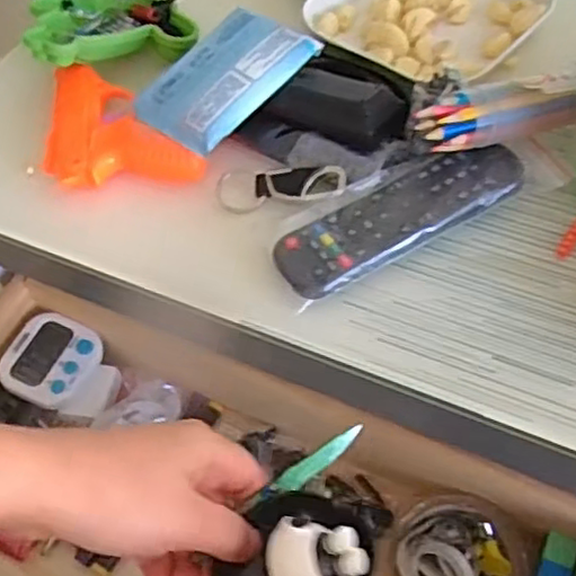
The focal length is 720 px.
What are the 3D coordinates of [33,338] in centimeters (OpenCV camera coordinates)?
(-19.9, 4.0, 56.8)

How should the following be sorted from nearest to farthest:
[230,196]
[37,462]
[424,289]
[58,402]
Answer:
[37,462] → [424,289] → [230,196] → [58,402]

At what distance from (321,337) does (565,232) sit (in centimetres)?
15.0

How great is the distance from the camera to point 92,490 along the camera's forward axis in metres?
0.255

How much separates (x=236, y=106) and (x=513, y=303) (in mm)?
196

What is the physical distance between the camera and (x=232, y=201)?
0.436 meters

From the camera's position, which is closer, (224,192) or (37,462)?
(37,462)

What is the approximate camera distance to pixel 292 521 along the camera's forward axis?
0.294m

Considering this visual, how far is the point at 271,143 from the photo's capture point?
44.7 centimetres

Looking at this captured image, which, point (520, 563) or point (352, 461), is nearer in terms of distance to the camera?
point (520, 563)

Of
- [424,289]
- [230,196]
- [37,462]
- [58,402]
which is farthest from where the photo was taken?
[58,402]

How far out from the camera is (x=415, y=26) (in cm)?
50.0

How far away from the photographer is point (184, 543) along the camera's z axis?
282mm

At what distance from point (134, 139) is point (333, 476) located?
284 mm

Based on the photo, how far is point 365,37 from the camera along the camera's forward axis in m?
0.507

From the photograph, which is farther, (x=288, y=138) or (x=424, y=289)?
(x=288, y=138)

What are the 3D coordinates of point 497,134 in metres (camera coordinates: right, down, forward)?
(0.119, -0.087, 0.410)

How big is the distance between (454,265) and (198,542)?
20.6 cm

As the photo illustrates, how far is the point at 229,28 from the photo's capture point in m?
0.462

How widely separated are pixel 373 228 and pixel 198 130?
12.0 centimetres

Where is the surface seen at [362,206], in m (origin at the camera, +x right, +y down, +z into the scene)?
(0.042, -0.045, 0.403)

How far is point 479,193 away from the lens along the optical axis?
40.1cm

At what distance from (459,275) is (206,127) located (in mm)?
168
